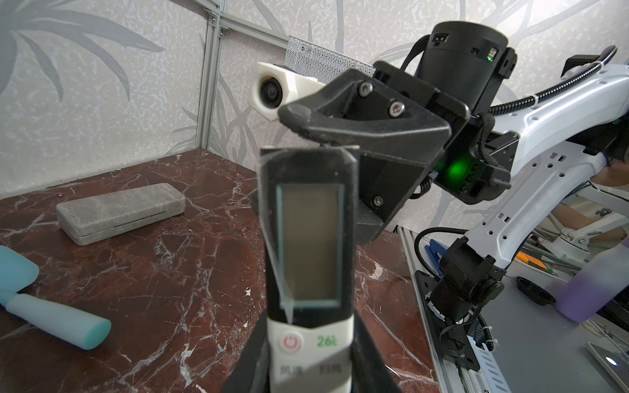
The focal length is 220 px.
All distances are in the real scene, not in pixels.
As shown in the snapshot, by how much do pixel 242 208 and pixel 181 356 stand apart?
31.6cm

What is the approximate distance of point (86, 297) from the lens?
0.866 feet

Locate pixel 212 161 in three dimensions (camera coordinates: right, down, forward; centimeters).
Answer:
(-31.3, -10.0, 68.2)

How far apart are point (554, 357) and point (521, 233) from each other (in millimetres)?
323

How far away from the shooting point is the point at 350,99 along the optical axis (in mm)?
122

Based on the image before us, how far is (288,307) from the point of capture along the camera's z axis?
0.222 ft

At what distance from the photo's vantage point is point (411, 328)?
0.39 metres

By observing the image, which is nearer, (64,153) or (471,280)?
(471,280)

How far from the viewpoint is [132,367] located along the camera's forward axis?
0.23 m

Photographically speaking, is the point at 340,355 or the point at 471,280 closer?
the point at 340,355

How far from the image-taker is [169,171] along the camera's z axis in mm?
554

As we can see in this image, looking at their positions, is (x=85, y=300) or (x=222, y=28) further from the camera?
(x=222, y=28)

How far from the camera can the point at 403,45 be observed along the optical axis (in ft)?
1.90

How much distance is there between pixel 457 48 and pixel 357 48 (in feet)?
1.71

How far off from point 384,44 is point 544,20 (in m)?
0.35

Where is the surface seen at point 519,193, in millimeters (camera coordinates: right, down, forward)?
(326, -4, 347)

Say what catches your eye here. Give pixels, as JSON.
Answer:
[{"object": "grey screen", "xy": [308, 238]}]

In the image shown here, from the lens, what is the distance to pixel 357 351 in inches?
2.72
